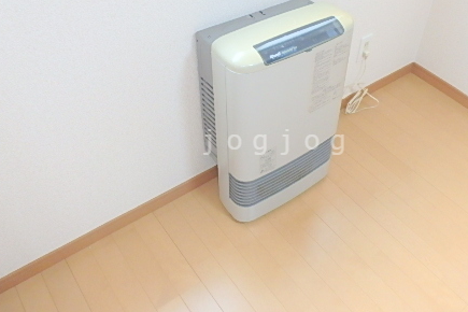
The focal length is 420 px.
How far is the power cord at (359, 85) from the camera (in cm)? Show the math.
Edge pixels: (370, 36), (354, 113)
Physical size: about 35.4 cm
Size in the image = sqrt((370 - 354)^2 + (113 - 36)^2) = 79 px
Depth = focal length * physical size / size in the image = 420 * 35.4 / 79 = 188.2 cm
